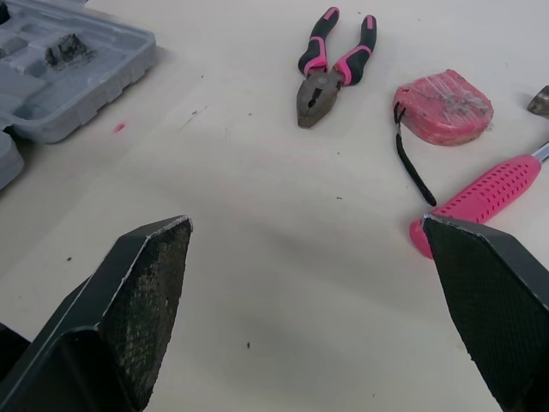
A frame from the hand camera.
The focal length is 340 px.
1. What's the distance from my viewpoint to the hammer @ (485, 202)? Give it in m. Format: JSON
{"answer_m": 0.184}
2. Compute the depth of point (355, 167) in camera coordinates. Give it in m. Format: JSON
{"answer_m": 0.213}
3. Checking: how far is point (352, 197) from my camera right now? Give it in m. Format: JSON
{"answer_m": 0.198}
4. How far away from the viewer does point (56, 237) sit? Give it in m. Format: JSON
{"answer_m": 0.175}
